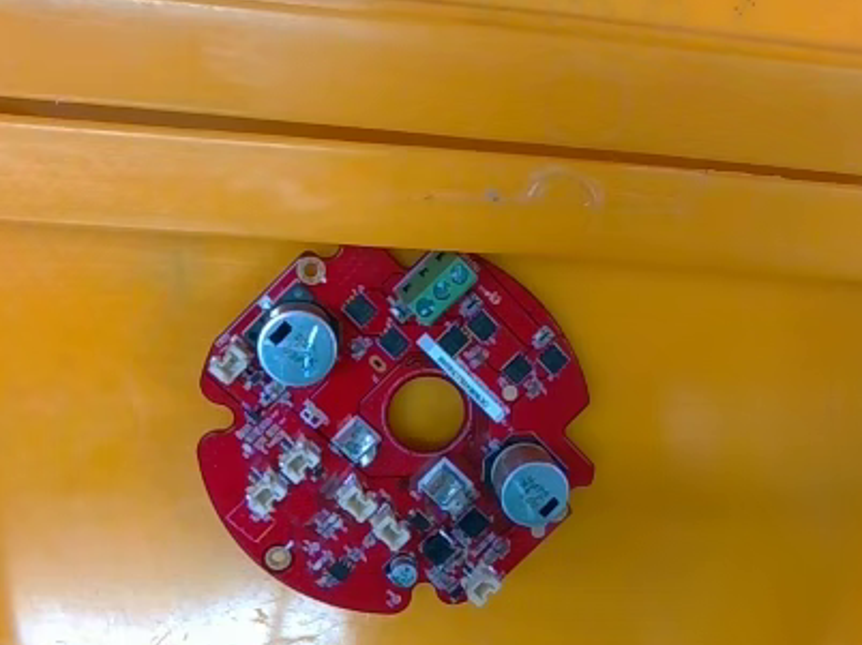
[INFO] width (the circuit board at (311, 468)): 3 in
